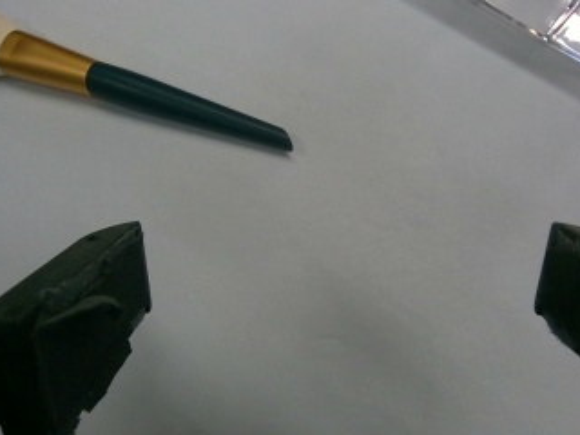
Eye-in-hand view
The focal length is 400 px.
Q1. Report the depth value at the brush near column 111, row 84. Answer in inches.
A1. around 7.1 inches

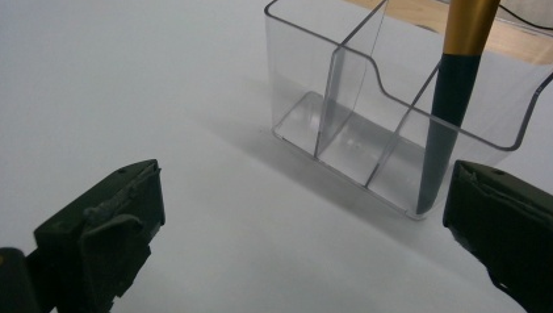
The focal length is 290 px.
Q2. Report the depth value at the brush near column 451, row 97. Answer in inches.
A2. around 5.6 inches

